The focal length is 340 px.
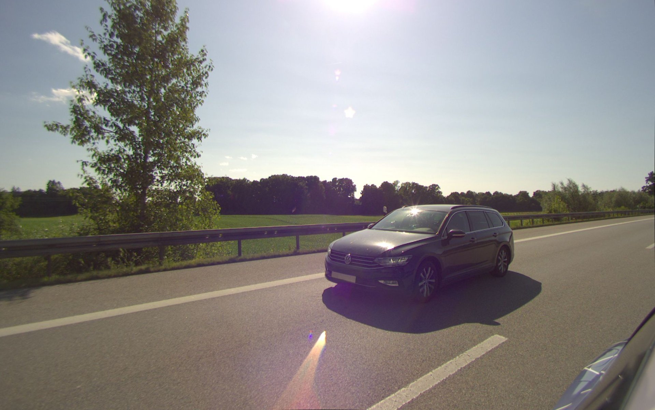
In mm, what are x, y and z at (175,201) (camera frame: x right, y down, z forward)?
(-4867, 18, 11159)

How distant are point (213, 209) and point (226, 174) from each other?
5.40 feet

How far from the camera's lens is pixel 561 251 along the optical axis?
1048 centimetres

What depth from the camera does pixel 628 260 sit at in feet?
29.4

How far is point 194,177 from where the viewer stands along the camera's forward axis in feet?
40.0

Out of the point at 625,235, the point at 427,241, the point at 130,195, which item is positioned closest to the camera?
the point at 427,241

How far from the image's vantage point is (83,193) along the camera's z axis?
10708mm

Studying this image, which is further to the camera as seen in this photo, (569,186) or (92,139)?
(569,186)

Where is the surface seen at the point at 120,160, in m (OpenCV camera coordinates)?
(-6.26, -1.22, 10.47)

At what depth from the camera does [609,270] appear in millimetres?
7530

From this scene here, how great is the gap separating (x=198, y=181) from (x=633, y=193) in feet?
293

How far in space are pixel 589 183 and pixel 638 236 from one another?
39848mm

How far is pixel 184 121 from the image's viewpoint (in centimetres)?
1197

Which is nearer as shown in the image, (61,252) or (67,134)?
(61,252)

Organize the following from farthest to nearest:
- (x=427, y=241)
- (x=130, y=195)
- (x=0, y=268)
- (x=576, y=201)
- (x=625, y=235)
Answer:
(x=576, y=201), (x=625, y=235), (x=130, y=195), (x=0, y=268), (x=427, y=241)

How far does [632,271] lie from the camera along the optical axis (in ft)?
24.2

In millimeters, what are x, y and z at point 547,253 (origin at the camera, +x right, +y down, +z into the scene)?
(6660, 1492, 10062)

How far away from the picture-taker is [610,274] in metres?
7.15

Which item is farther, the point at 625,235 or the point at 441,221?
the point at 625,235

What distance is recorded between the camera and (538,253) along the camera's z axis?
1001cm

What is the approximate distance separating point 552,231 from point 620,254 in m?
7.86

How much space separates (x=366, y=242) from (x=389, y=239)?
44 cm

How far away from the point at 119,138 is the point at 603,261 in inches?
568
